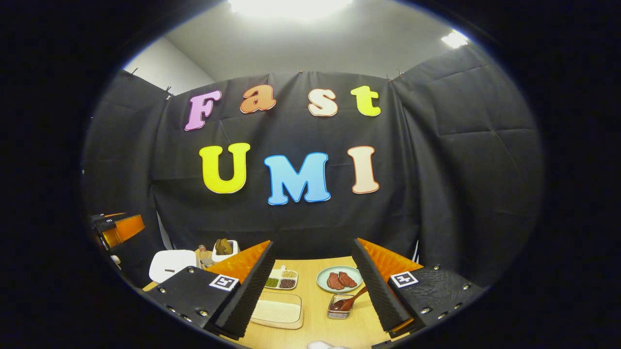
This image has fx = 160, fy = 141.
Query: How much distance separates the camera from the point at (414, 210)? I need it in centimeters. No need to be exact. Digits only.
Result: 81
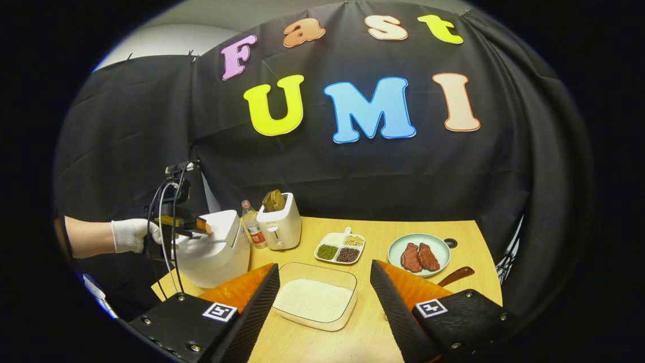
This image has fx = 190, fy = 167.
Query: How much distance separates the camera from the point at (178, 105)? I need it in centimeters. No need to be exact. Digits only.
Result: 87
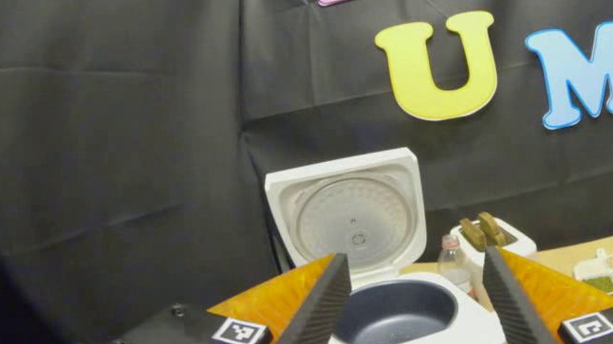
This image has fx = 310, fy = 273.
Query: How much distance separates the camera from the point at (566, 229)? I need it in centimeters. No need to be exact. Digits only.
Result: 64
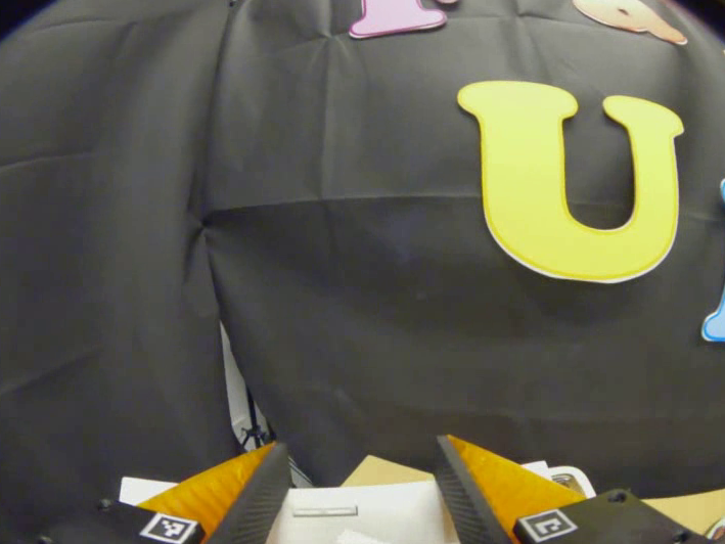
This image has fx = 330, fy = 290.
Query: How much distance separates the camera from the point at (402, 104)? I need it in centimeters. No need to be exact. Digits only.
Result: 45
